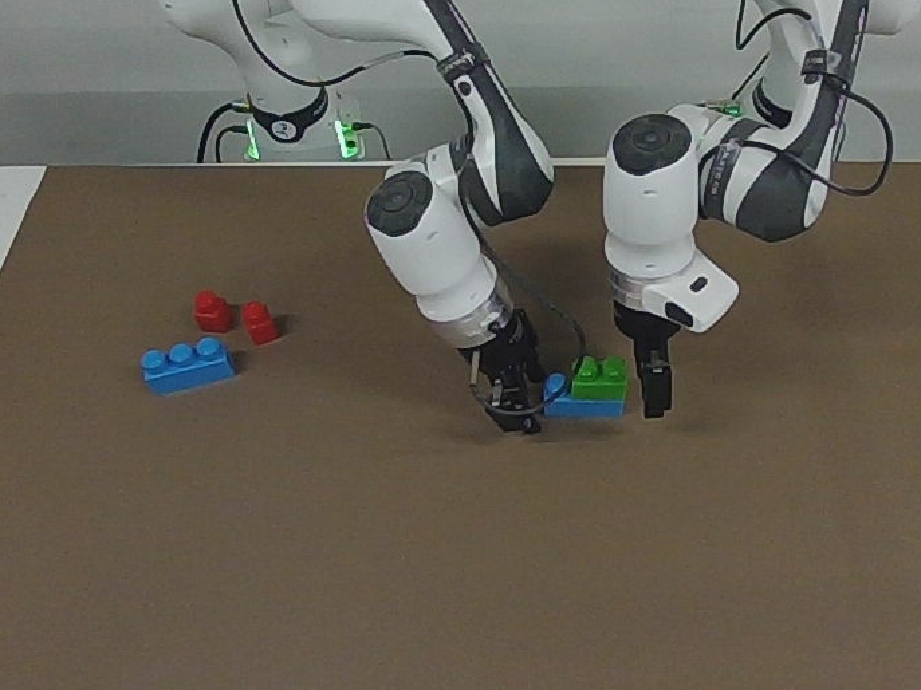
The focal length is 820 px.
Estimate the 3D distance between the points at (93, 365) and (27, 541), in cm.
22.7
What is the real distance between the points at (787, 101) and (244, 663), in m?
1.07
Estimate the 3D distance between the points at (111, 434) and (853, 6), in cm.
91.8
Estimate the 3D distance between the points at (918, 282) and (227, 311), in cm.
91.9
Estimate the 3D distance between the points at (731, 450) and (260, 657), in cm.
55.7
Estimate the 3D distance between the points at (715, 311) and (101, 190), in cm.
93.5
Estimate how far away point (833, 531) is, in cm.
91.8
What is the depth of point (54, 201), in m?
1.18
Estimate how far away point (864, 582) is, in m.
0.88
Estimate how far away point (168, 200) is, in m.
1.19
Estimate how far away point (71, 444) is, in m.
0.96
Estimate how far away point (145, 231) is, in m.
1.15
